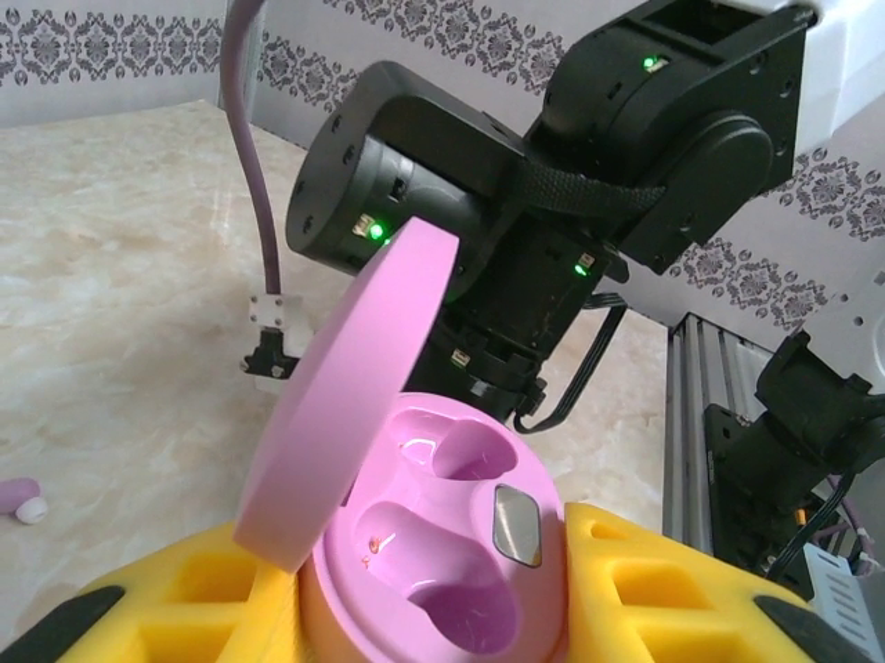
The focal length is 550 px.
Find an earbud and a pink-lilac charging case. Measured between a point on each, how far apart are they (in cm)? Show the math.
Earbud: at (20, 493), depth ≈ 25.8 cm
Pink-lilac charging case: at (376, 479), depth ≈ 8.2 cm
Difference in the image plane ≈ 19.8 cm
Depth difference = 25.8 - 8.2 = 17.6 cm
Distance = √(difference in the image plane² + depth difference²) = √(19.8² + 17.6²) = 26.5 cm
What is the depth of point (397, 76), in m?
0.165
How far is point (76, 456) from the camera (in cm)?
29.5
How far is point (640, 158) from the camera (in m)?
0.174
